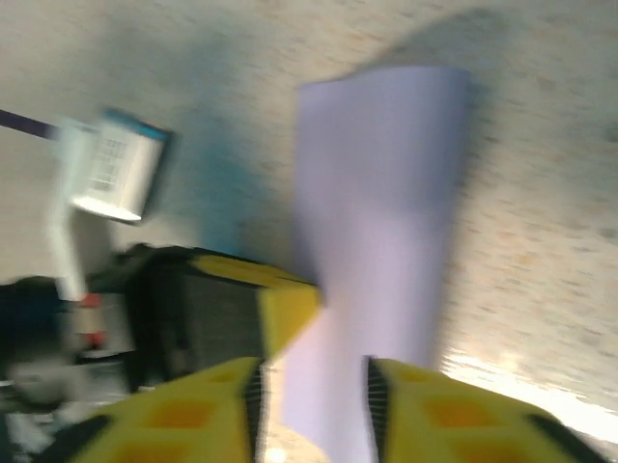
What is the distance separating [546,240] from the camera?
5.22 inches

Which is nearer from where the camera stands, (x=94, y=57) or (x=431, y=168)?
(x=431, y=168)

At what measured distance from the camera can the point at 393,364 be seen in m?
0.08

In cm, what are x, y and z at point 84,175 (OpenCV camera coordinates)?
(-8.5, -2.3, 14.1)

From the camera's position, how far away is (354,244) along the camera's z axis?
17.9cm

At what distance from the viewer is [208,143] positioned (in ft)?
0.75

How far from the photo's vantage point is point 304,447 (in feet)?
0.73

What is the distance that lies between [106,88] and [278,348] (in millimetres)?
246

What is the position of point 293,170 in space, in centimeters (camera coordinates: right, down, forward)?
(-0.9, -3.3, 19.4)

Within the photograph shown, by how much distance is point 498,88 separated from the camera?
13.3 centimetres

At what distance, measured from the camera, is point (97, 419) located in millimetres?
62

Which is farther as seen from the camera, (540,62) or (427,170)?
(427,170)

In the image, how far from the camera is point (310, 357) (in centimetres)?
20.8

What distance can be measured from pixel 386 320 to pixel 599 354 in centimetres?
7.9

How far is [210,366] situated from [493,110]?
0.498ft

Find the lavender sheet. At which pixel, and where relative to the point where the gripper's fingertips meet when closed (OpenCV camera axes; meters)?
(377, 212), offset (0.028, -0.045, 0.077)

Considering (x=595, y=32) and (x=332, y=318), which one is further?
(x=332, y=318)

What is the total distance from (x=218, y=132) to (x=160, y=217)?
0.286 feet
